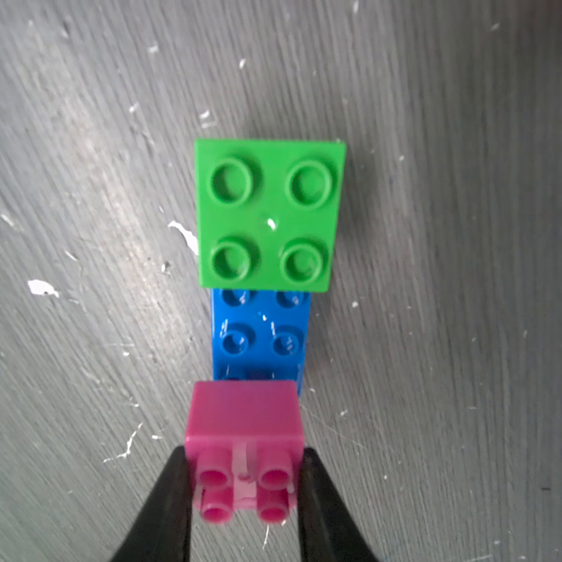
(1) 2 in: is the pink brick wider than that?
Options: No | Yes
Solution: No
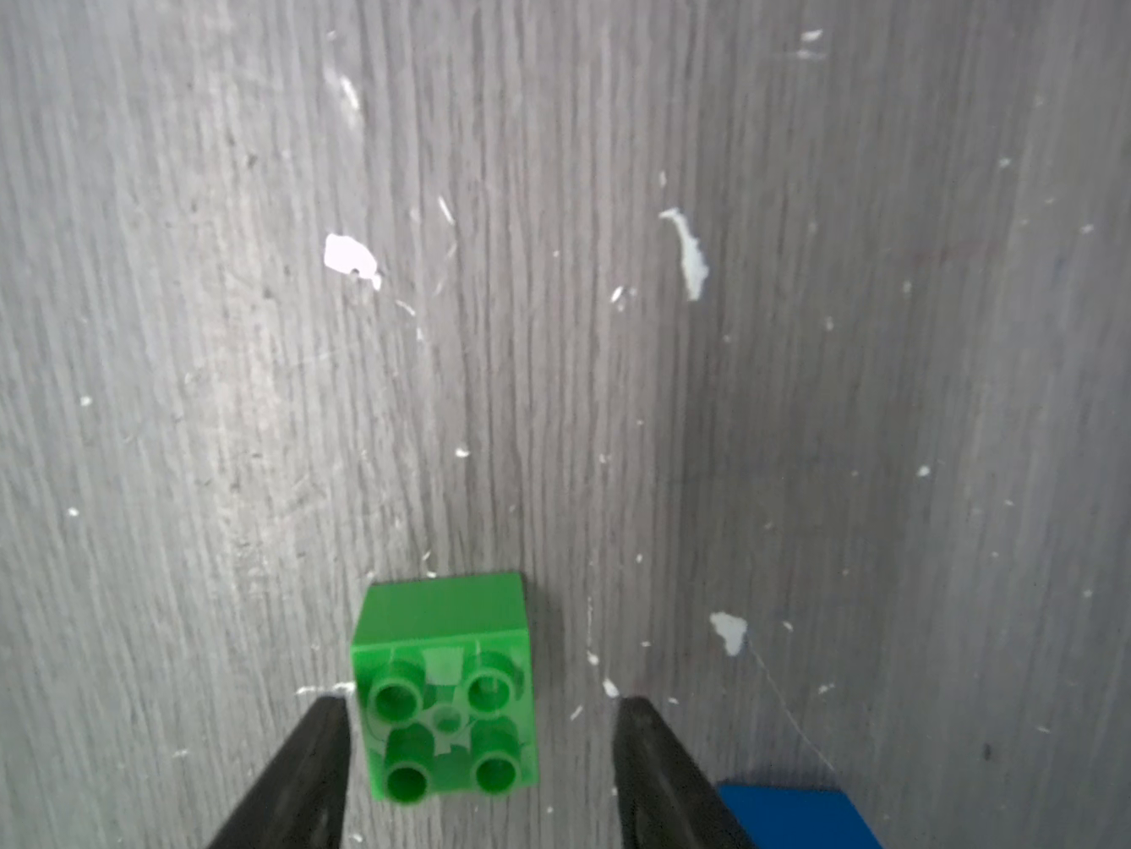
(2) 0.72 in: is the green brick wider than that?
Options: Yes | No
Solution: Yes
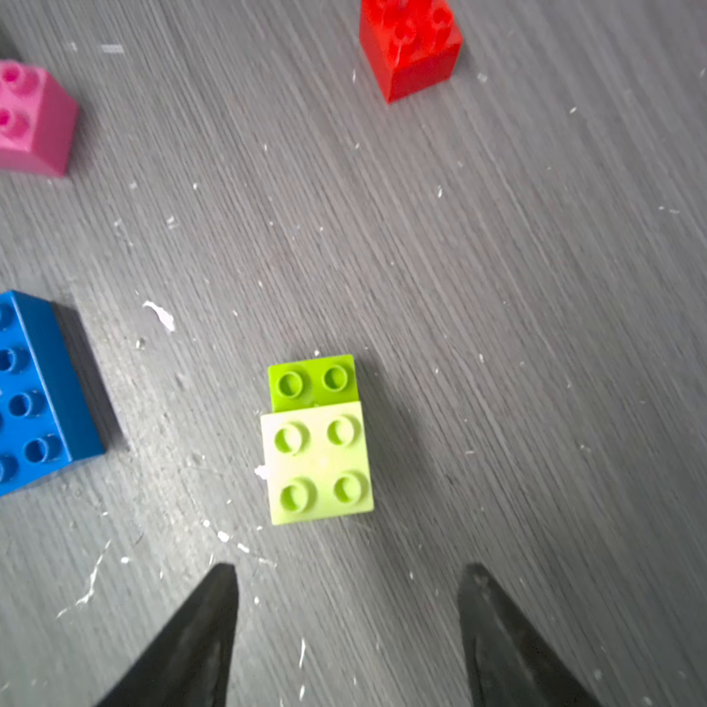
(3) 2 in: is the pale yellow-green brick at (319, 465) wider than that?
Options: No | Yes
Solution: No
